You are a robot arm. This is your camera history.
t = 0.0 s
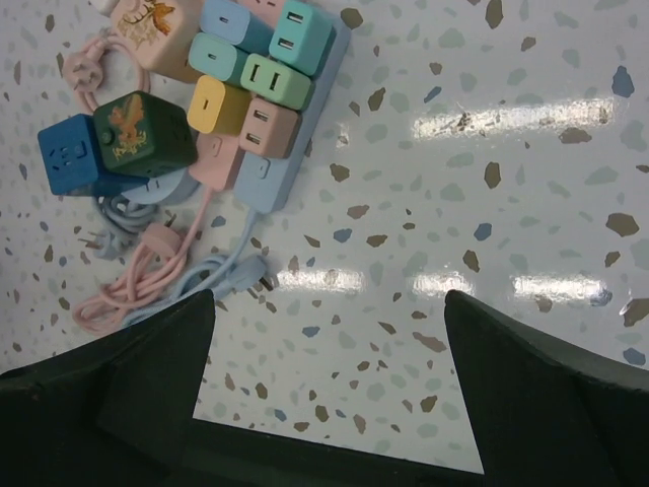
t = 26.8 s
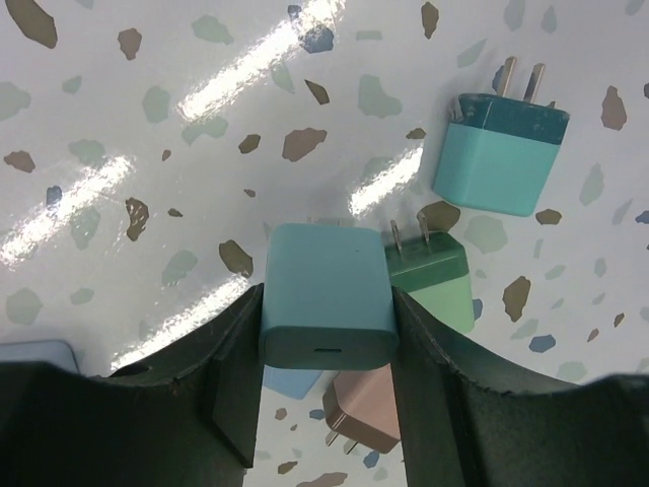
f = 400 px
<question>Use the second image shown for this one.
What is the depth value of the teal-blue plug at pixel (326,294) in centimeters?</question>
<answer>12.6</answer>
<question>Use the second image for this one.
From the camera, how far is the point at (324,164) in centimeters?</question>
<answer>17.8</answer>
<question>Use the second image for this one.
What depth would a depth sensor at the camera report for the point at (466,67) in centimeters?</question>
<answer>17.1</answer>
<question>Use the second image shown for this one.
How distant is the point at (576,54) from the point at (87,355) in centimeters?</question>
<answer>26.9</answer>
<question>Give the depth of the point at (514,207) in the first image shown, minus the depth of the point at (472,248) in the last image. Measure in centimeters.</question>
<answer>11.3</answer>
